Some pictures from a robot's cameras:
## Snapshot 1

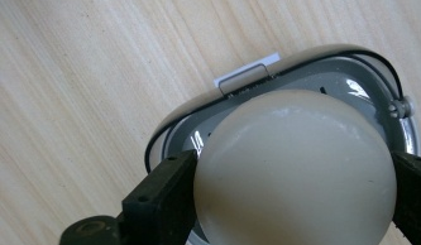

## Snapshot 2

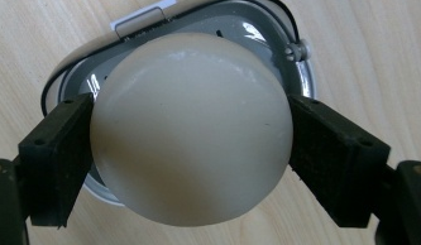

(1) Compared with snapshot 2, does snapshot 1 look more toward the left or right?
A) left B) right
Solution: A
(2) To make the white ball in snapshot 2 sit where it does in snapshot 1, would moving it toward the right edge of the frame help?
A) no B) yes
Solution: B
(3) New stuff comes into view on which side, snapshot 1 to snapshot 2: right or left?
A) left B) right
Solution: B
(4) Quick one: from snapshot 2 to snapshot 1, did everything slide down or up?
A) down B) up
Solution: A
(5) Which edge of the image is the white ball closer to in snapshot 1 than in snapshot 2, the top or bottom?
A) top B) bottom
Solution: B
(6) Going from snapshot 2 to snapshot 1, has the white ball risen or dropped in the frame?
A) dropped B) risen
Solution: A
